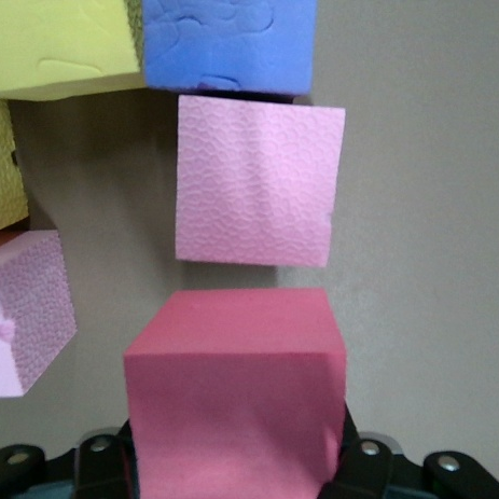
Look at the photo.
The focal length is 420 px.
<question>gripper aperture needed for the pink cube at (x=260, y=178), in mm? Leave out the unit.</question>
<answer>59</answer>
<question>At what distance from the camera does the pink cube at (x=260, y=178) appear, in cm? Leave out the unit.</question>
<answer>15.4</answer>
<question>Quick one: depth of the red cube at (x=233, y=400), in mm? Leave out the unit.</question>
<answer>110</answer>
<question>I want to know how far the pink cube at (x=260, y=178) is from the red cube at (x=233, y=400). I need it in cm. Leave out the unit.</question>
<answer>8.1</answer>
